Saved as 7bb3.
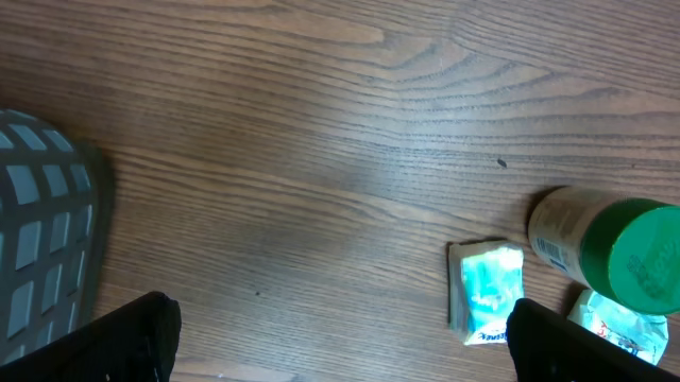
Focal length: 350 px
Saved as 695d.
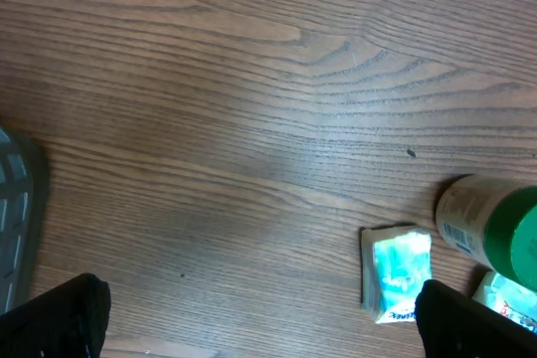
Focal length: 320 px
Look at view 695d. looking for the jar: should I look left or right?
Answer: right
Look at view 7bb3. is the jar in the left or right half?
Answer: right
